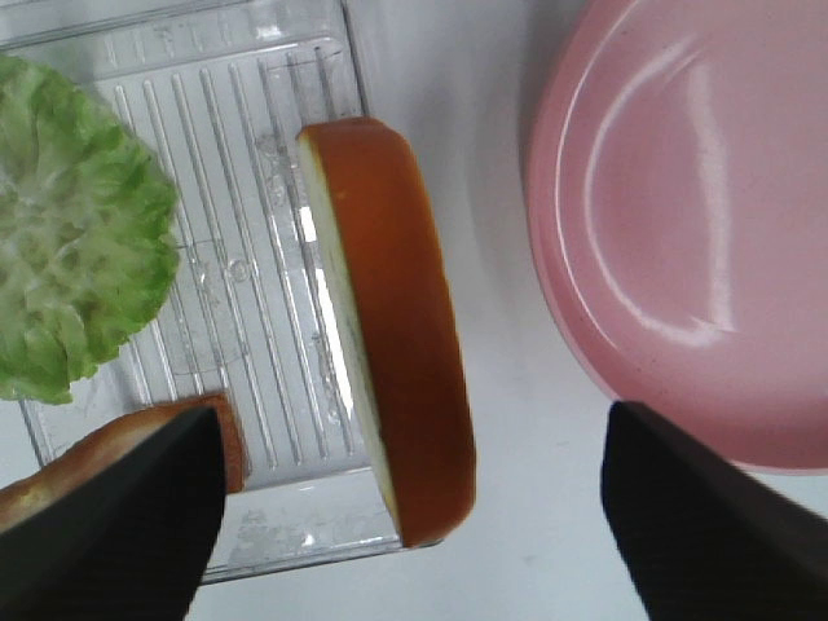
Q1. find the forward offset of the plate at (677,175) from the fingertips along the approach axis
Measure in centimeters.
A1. 13.9 centimeters

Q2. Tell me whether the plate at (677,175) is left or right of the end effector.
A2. right

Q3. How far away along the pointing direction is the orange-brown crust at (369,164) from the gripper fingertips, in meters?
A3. 0.020 meters

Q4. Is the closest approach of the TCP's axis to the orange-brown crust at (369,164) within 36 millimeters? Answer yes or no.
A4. no

